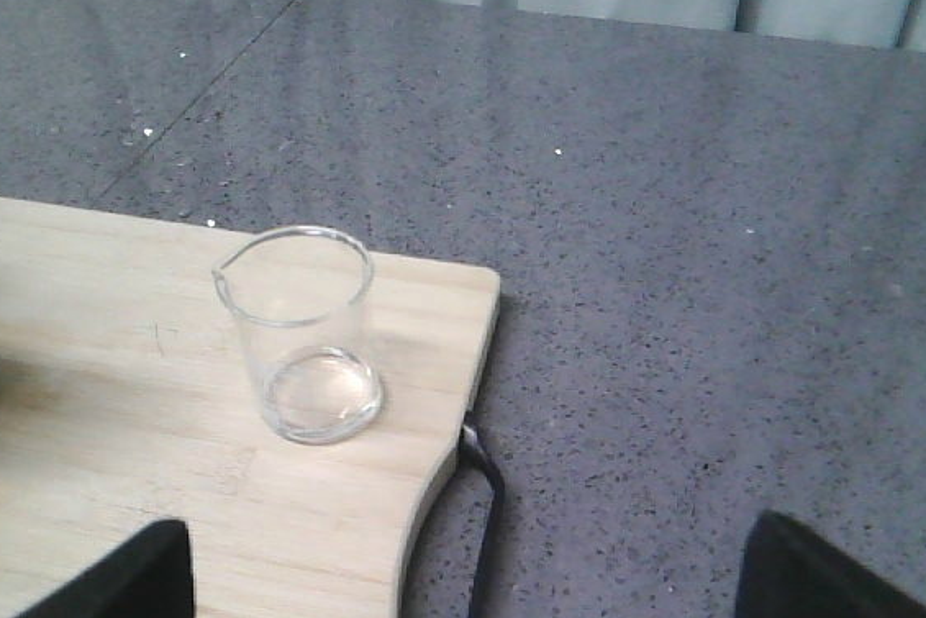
Only counting the approach direction, the wooden board at (x=107, y=420) is forward of the fingertip plane by 16.0 centimeters.
With the gripper as reference, the wooden board at (x=107, y=420) sits to the left.
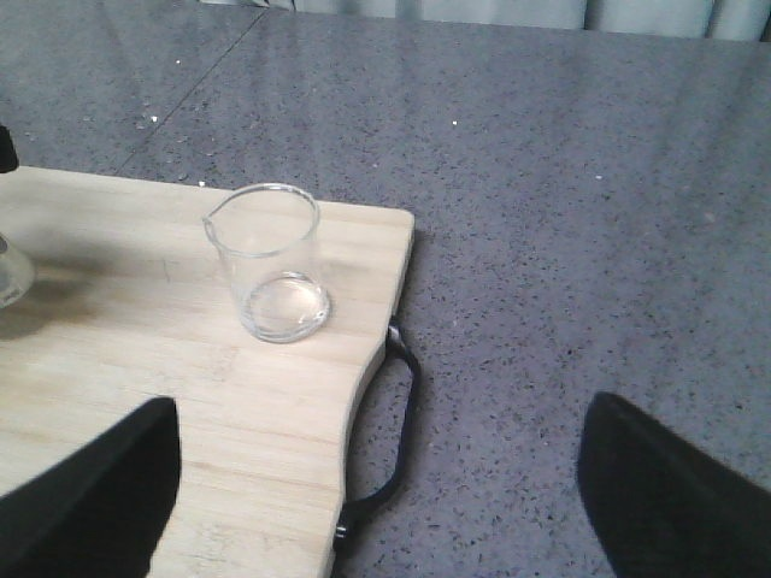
Only counting the approach direction, the wooden board at (x=124, y=322) is forward of the fingertip plane by 16.5 centimeters.
With the gripper as reference, the wooden board at (x=124, y=322) sits to the left.
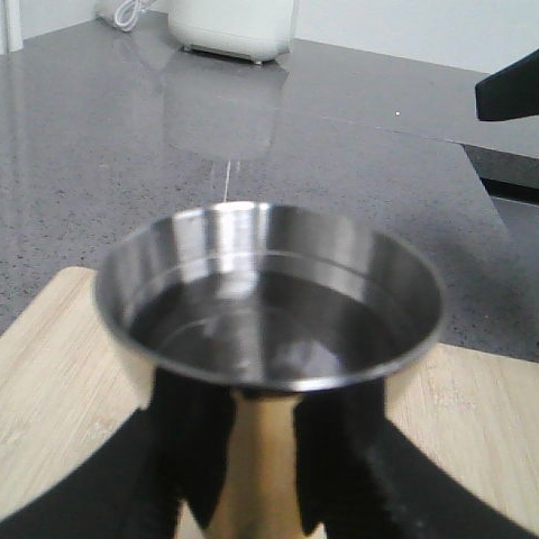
Only counting the approach direction, the wooden board at (x=508, y=423) is forward of the fingertip plane by 11.1 centimeters.
With the gripper as reference, the wooden board at (x=508, y=423) sits to the right.
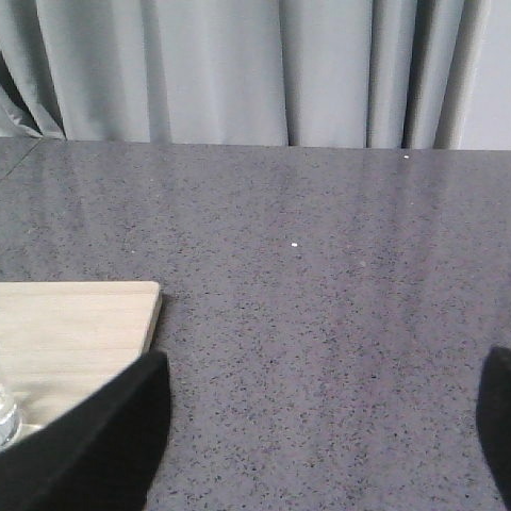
Only counting the approach direction, the wooden board at (x=67, y=335) is forward of the fingertip plane by 23.1 centimeters.
With the gripper as reference, the wooden board at (x=67, y=335) sits to the left.
